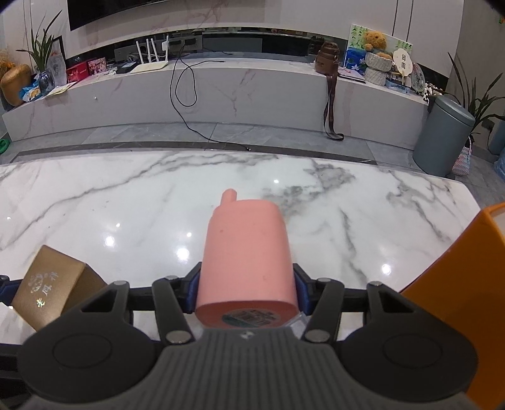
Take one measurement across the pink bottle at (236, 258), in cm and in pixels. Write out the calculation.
True span: about 4.4 cm
Edges: (202, 258), (291, 258)
Apparent span = 291 - 202 = 89 px
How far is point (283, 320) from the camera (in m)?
0.10
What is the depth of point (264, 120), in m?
1.11
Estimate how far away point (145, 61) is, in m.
1.04
